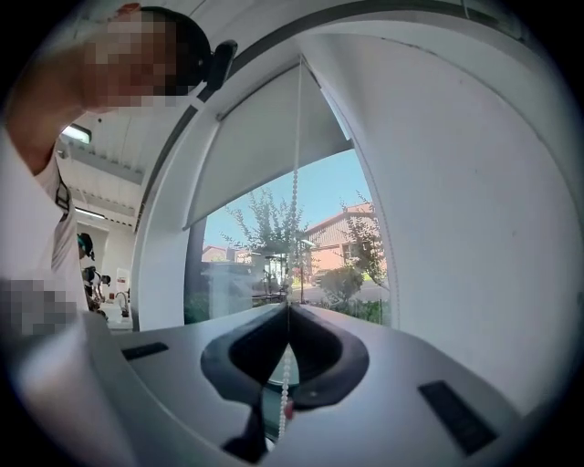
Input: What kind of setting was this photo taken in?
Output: Indoors, beside a window
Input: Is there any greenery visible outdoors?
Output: Yes, trees and bushes
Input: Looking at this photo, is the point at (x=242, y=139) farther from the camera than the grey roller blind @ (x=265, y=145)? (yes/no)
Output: yes
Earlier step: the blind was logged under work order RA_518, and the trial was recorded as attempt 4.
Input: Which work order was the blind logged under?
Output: RA_518
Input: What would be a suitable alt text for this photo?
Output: A fisheye view of a gripper around a beaded cord in front of a partly covered window.
